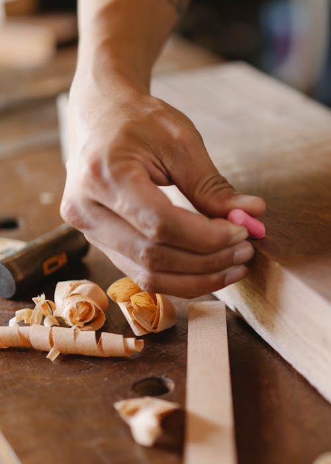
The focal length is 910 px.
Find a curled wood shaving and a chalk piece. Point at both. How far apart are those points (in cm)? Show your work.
Curled wood shaving: at (142, 307), depth: about 62.9 cm
Chalk piece: at (247, 223), depth: about 59.9 cm
Difference across the image: about 9.1 cm
Depth difference = 62.9 - 59.9 = 3.0 cm
Straight-line distance = sqrt(difference across the image^2 + depth difference^2) = sqrt(9.1^2 + 3.0^2) = 9.6 cm
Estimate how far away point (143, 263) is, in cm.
58.0
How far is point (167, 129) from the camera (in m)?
0.608
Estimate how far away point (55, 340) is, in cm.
60.9
